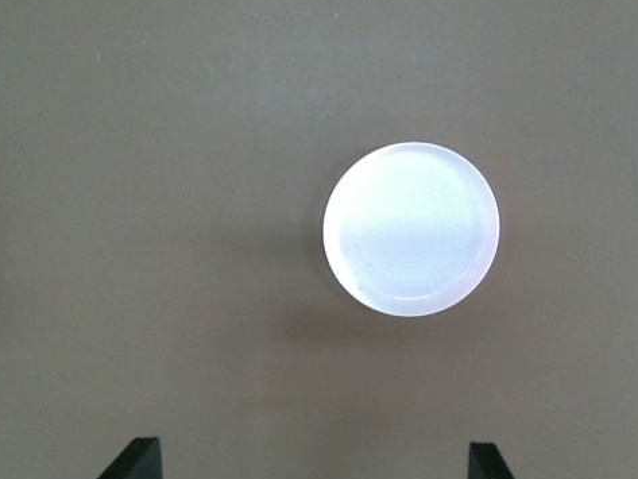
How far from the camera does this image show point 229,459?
61.6 centimetres

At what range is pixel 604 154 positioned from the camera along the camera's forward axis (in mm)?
536

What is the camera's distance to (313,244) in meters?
0.568

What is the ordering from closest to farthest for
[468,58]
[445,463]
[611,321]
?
[468,58] < [611,321] < [445,463]

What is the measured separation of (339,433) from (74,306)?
0.332 m

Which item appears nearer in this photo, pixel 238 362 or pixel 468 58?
pixel 468 58

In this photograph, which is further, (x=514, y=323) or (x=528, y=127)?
(x=514, y=323)

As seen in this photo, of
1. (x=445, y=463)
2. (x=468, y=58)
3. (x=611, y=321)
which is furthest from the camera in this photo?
(x=445, y=463)

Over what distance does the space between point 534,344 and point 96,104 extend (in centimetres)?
53.9

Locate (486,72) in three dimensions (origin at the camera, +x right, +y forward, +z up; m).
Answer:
(0.171, 0.529, 0.170)

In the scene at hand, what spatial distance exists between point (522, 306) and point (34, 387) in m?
0.565

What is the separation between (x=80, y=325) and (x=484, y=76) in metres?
0.514

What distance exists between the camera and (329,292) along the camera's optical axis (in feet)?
1.889

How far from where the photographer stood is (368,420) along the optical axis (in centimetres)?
60.0

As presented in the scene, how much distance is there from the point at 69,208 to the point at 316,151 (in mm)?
270

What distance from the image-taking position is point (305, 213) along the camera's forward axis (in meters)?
0.563

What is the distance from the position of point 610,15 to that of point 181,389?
1.997ft

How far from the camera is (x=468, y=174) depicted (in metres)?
0.534

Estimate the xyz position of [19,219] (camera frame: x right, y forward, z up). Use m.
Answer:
(-0.319, 0.578, 0.021)

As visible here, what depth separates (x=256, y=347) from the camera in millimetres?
591

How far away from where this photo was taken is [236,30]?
0.534m

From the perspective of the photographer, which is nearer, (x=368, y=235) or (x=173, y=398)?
(x=368, y=235)

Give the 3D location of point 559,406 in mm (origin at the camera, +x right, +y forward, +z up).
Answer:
(283, 586, -197)
